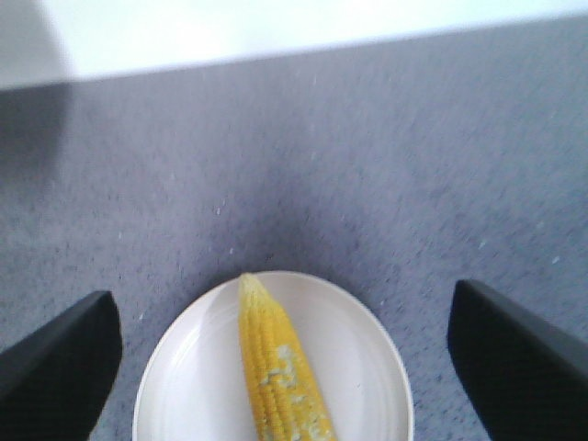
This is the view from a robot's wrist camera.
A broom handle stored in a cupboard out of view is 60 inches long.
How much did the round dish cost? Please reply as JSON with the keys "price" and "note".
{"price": null, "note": "The photo can't show what the dish cost."}
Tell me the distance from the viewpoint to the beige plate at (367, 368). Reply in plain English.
The photo places the beige plate at (367, 368) at a depth of 350 mm.
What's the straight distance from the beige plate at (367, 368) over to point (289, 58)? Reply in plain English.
The estimated distance from point (289, 58) to the beige plate at (367, 368) is 376 mm.
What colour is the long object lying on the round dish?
Yellow-orange
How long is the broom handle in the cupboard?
The broom handle is 60 inches long.
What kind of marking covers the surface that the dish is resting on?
Small pale speckles
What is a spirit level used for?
A spirit level is used to check whether a surface is perfectly horizontal or vertical.
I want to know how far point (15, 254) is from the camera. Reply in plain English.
Relative to the camera, point (15, 254) sits at a depth of 459 mm.
